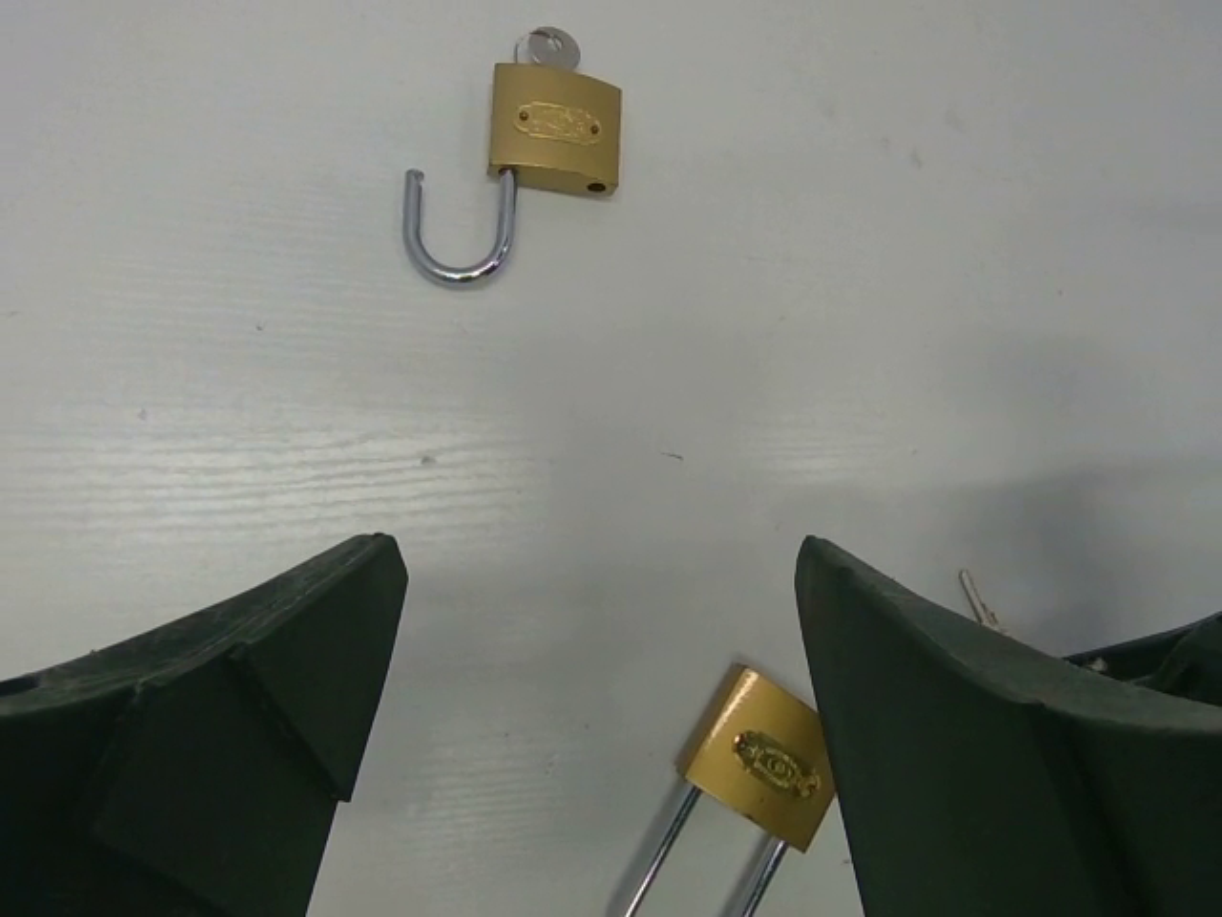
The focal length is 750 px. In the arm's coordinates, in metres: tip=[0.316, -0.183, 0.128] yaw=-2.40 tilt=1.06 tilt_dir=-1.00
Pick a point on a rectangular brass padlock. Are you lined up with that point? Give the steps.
Rectangular brass padlock: pixel (554, 115)
Spot straight below the gripper: (509, 559)
Gap right in the picture ~ 0.008 m
Gap up in the picture ~ 0.158 m
Picture right, in the arm's axes = (cos(yaw), sin(yaw)) = (cos(-2.40), sin(-2.40)) = (-0.737, -0.675)
Picture up, in the arm's axes = (-sin(yaw), cos(yaw)) = (0.675, -0.737)
Move = gap right * picture right + gap up * picture up = 0.008 * (-0.737, -0.675) + 0.158 * (0.675, -0.737) = (0.101, -0.122) m
Goal = tip + move = (0.316, -0.183) + (0.101, -0.122) = (0.417, -0.305) m
Distance to move = sqrt(0.101**2 + (-0.122)**2) = 0.158 m
Lined up (within 0.02 m)? 0.158 >= 0.02, so no
